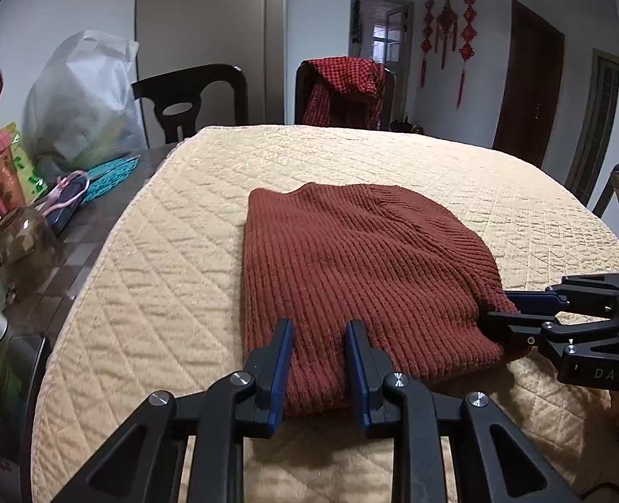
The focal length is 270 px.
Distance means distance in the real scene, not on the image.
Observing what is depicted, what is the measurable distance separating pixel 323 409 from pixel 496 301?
12.3cm

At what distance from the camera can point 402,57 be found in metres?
2.83

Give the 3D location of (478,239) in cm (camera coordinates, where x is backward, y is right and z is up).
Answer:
(-17.5, 12.6, 1.0)

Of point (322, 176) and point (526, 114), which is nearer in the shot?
point (322, 176)

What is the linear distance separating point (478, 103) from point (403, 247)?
2738 mm

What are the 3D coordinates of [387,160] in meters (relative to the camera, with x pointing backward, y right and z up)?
(-0.417, 0.127, 0.150)

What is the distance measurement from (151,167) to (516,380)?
1.929 ft

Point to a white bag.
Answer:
[82,99]

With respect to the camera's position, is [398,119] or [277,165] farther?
[398,119]

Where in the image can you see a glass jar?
(25, 246)

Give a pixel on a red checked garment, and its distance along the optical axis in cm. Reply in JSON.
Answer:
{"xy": [346, 86], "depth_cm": 86.9}

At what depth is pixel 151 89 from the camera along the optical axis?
562 millimetres

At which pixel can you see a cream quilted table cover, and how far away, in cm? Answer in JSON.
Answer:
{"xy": [166, 263], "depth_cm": 21.7}

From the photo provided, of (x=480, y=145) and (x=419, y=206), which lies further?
(x=480, y=145)

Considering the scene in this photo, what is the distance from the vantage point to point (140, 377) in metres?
0.13

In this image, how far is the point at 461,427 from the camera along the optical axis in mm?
59

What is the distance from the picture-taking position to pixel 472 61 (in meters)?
1.79

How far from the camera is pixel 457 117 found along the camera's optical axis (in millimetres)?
2299

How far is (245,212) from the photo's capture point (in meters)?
0.28

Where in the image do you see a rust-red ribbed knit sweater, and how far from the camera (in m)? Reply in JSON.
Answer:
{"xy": [355, 263], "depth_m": 0.162}

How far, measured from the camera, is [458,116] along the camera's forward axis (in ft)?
7.46

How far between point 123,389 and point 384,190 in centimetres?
26.4
